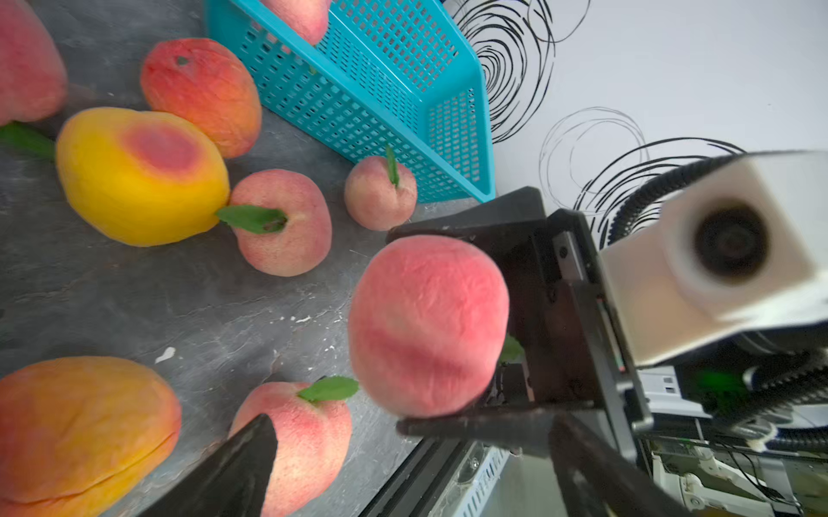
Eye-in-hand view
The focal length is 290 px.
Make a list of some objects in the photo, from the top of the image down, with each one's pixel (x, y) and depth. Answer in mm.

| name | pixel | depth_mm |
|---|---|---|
| teal plastic basket | [401, 74] | 462 |
| yellow mango | [146, 179] | 153 |

